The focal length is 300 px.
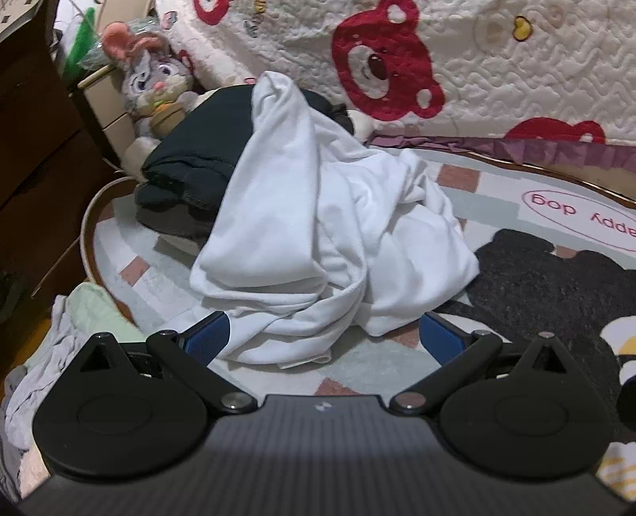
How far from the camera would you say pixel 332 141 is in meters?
0.377

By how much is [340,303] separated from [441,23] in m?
0.447

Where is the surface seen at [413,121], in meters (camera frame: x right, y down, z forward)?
(0.176, -0.243, 0.510)

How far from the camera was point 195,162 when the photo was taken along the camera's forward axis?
0.342 m

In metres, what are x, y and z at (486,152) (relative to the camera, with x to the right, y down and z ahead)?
(0.300, -0.176, 0.462)

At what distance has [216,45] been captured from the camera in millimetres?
613

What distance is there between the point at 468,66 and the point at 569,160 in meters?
0.237

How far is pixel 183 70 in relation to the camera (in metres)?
0.629

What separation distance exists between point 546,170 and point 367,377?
0.459 meters

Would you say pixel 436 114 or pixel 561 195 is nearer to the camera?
pixel 561 195

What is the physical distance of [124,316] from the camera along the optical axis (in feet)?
1.225

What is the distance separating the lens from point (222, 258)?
266 mm

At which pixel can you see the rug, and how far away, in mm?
(377,369), 269 mm

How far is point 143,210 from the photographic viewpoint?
16.37 inches

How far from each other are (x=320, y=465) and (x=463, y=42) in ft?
1.718

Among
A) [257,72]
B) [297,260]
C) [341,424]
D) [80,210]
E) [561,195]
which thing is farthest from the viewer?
[257,72]

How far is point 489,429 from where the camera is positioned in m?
0.043

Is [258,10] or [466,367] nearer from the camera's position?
[466,367]
